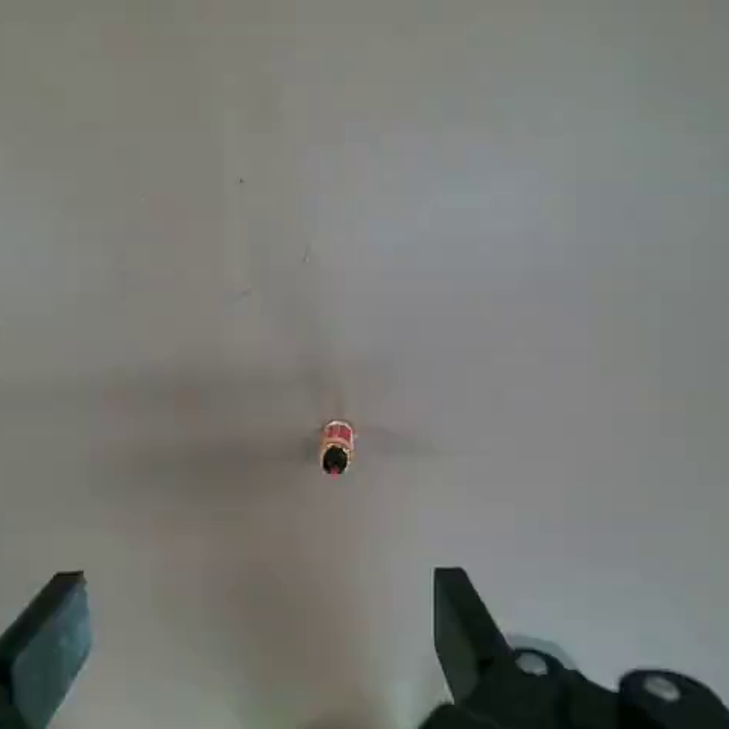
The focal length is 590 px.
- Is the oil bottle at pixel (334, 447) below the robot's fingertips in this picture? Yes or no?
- no
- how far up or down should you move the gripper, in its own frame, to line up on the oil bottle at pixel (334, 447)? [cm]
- down 6.9 cm
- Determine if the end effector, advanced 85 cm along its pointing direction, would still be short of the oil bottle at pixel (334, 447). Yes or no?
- no
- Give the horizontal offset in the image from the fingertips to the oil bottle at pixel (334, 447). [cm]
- right 4.2 cm
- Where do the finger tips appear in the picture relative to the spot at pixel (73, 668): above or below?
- above
